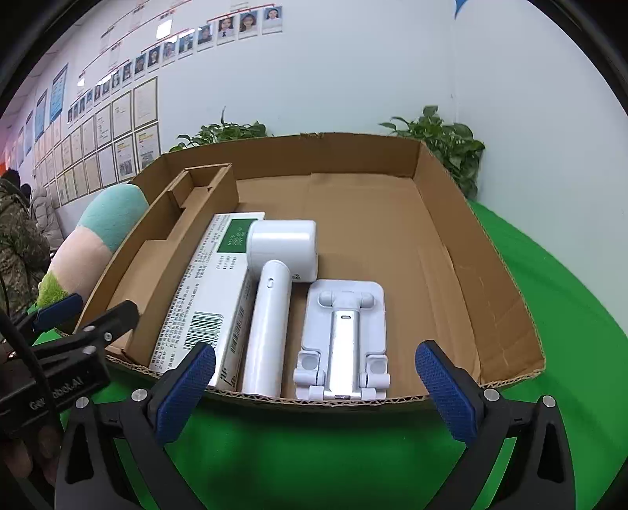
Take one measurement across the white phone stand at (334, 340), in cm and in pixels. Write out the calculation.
Actual size ≈ 6.2 cm
Edges: (301, 340), (385, 340)
Apparent size = 385 − 301 = 84 px
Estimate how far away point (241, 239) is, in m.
0.219
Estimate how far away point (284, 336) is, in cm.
17.4
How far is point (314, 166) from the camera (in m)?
0.357
